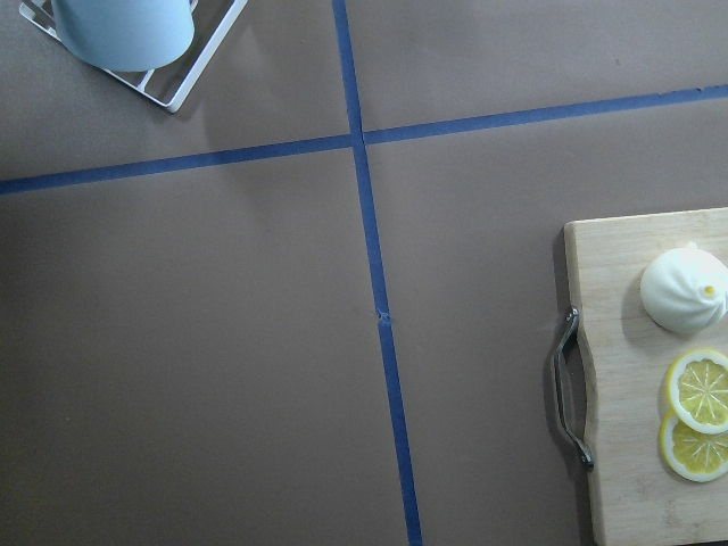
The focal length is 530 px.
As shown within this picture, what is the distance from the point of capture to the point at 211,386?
15.28 inches

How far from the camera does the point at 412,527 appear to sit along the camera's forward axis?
0.39 metres

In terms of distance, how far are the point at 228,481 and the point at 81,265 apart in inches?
7.56

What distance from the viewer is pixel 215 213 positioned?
393 millimetres

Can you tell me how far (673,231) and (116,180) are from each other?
1.347 ft

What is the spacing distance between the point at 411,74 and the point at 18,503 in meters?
0.43

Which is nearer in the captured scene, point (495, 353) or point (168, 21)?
point (168, 21)

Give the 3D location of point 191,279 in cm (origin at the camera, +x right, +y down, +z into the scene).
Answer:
(-12.8, 0.2, 39.1)

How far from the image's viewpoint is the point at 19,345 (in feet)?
1.27

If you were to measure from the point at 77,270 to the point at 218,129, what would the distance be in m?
0.15

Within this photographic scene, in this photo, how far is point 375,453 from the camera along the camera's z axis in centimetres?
38.8

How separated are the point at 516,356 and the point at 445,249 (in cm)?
9.5

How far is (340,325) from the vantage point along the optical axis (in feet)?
1.28

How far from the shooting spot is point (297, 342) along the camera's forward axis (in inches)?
15.37

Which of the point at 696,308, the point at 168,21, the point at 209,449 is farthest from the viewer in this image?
the point at 209,449

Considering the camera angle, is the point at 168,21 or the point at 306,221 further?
the point at 306,221

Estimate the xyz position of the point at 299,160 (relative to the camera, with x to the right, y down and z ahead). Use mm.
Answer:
(-48, -86, 395)

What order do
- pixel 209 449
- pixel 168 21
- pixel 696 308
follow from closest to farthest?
1. pixel 168 21
2. pixel 696 308
3. pixel 209 449

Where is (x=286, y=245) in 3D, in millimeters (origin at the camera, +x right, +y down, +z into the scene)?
(-58, -23, 393)

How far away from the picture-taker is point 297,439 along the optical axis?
1.272 ft

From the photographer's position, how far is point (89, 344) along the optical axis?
0.39 metres

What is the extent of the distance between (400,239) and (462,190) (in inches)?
2.32

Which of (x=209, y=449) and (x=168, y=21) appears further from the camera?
(x=209, y=449)
